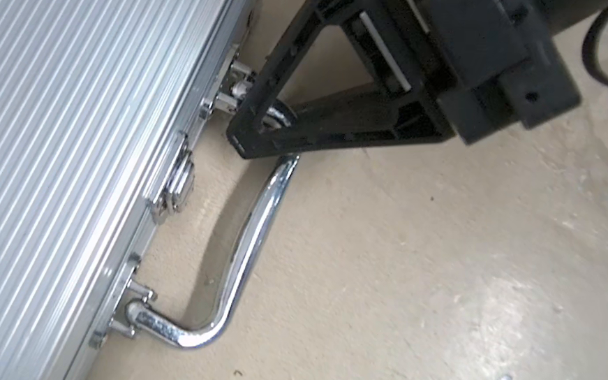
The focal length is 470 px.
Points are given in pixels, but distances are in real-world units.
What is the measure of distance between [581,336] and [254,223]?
0.437ft

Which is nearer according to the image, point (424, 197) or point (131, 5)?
point (131, 5)

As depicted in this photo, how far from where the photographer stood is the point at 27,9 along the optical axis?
15.2 centimetres

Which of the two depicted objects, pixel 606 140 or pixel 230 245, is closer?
pixel 230 245

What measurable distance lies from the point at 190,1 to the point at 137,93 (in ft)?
0.124

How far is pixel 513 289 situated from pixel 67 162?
0.183 m

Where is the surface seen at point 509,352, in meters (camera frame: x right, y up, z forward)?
(0.076, -0.060, 0.213)

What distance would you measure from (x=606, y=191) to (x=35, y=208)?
9.09 inches

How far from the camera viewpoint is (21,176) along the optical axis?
13.7 centimetres

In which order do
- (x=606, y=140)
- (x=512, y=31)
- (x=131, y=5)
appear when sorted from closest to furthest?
(x=512, y=31) → (x=131, y=5) → (x=606, y=140)

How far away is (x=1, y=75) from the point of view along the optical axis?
14.4 cm

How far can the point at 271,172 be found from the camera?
0.705 feet

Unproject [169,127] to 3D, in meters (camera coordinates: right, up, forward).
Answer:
(-0.046, 0.020, 0.154)

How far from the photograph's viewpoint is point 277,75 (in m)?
0.173

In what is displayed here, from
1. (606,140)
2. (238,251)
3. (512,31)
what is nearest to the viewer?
(512,31)

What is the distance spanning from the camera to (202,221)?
0.670ft

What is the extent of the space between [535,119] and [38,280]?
14.7 cm

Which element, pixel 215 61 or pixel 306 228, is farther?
pixel 306 228

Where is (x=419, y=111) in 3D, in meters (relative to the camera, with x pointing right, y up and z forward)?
(0.033, 0.023, 0.163)

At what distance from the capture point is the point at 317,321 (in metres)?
0.202

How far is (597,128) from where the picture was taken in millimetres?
246

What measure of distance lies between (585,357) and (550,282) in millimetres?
28

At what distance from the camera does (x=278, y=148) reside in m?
0.188
